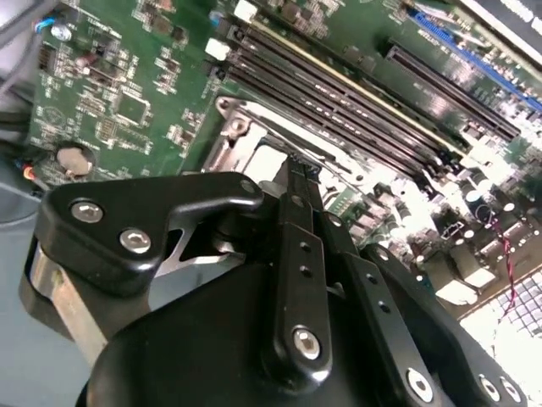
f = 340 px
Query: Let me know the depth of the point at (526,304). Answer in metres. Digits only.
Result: 0.207
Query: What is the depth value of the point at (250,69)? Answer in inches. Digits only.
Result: 6.8
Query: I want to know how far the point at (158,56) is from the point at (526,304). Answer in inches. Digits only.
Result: 10.3
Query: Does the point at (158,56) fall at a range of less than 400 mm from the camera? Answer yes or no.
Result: Yes.
